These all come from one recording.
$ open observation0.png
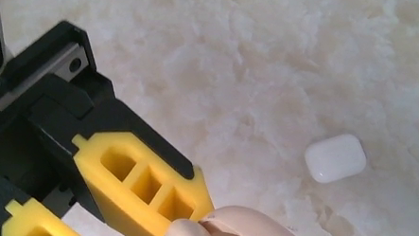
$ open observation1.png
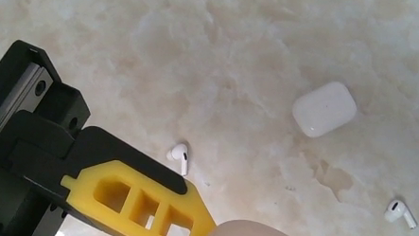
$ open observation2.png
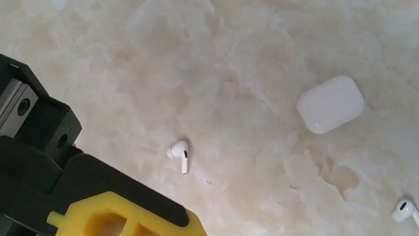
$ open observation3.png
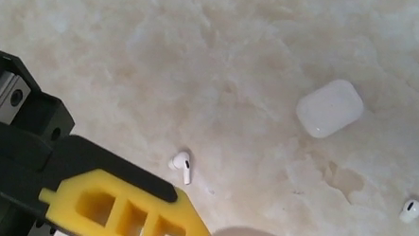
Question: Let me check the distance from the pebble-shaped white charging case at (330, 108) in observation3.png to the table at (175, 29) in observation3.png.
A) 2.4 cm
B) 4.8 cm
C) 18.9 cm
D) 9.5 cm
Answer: C) 18.9 cm

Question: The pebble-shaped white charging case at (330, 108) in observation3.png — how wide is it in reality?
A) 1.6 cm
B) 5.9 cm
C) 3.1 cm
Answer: B) 5.9 cm

